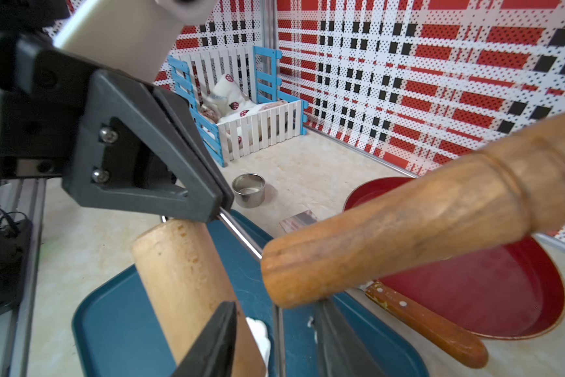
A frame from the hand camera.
Please report the left/right offset of the wooden handle at pixel (508,192) from the gripper.
(A) left by 6.4 cm
(B) right by 6.4 cm
Answer: B
How big a vertical shift, in the end effector's frame, aims the gripper at the wooden handle at pixel (508,192)?
(A) up by 6.1 cm
(B) down by 6.1 cm
Answer: A
sideways offset the red round tray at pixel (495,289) vs gripper
(A) right by 31.6 cm
(B) left by 31.6 cm
Answer: A
Along the gripper's axis, how far is the red round tray ahead of the jaws?
(A) 16.0 cm
(B) 9.1 cm
Answer: A
What depth would a depth sensor at the camera report for the wooden handle at pixel (508,192)?
(A) 8.8 cm
(B) 5.9 cm
Answer: B
